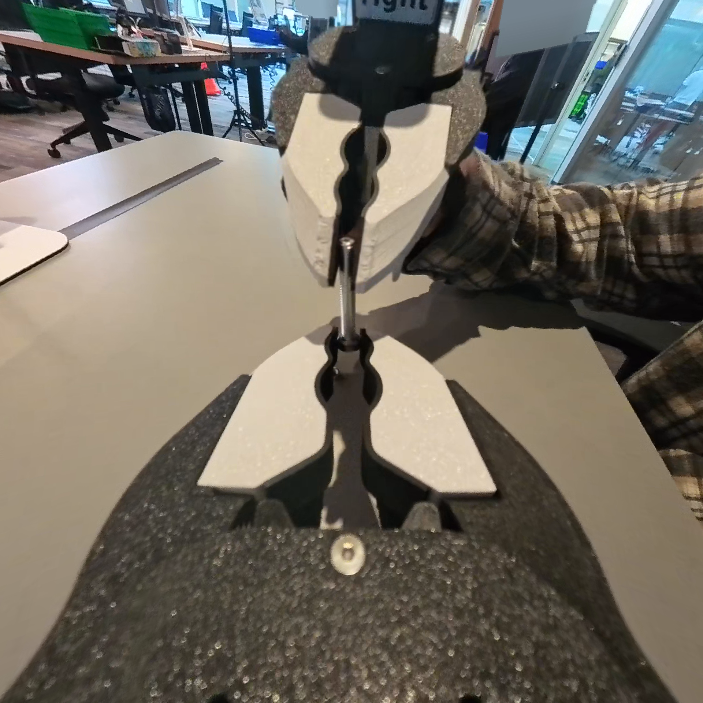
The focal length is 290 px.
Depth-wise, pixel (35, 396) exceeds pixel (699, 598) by 33 mm.
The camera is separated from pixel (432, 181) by 105 mm.
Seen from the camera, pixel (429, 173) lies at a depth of 106 mm.
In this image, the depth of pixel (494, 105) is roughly 1452 mm.
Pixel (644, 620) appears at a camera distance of 153 mm.
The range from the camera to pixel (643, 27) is 2592 mm.
